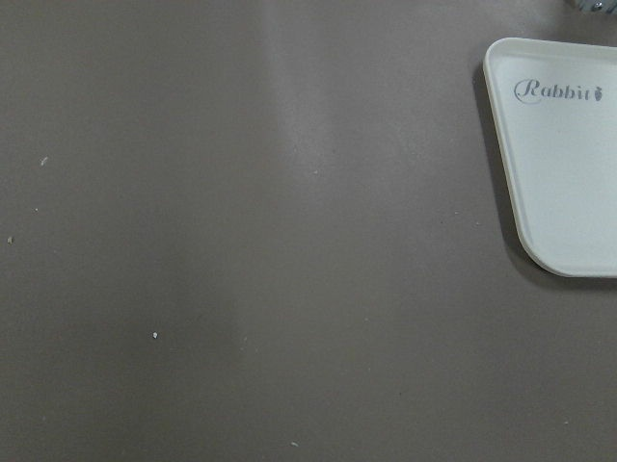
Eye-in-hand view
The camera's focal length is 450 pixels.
The estimated depth of the point at (208, 229) from the camera is 31.1 cm.
The estimated depth of the point at (511, 62) from the camera is 40.7 cm.
The estimated depth of the point at (41, 306) from the camera is 27.8 cm.
The estimated depth of the point at (572, 137) from the camera is 38.3 cm.
The estimated depth of the point at (141, 92) from the camera is 34.7 cm.
The estimated depth of the point at (225, 329) from the camera is 28.7 cm.
